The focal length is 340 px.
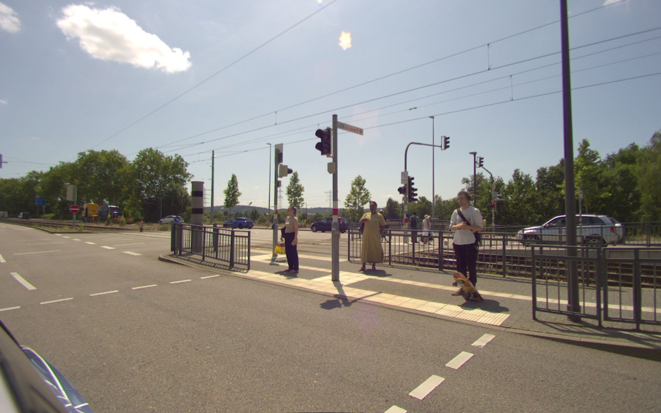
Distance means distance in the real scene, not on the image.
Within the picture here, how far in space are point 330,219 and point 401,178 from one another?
40.0 ft

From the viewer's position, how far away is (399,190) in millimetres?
18398

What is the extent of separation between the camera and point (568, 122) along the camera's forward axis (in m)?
4.50

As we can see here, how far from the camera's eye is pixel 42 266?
922 cm

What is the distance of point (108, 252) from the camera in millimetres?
12608

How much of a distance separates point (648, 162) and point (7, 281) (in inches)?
2568

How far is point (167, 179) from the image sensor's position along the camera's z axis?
6725cm

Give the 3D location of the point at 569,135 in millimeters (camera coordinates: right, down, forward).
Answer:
(3196, -887, 4500)

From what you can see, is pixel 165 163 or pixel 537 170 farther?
pixel 165 163

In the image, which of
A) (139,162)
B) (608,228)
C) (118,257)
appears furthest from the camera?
(139,162)

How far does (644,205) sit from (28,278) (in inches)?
2431

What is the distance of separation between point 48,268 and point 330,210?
767 cm

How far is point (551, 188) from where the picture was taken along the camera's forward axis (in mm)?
52835

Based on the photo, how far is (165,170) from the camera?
66.7 metres

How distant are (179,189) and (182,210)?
4.07 m

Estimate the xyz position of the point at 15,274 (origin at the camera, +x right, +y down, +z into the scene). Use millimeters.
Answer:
(-7253, 1565, 8046)

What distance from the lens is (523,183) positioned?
57.2m

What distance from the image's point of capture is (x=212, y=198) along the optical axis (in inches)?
2293

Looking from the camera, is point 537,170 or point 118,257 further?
point 537,170

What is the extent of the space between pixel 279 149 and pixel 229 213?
155 feet

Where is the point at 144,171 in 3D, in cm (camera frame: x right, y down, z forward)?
(-3551, -640, 6732)

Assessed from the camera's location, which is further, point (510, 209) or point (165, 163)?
point (165, 163)

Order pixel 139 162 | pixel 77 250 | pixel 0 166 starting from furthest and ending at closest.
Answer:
pixel 139 162 > pixel 0 166 > pixel 77 250
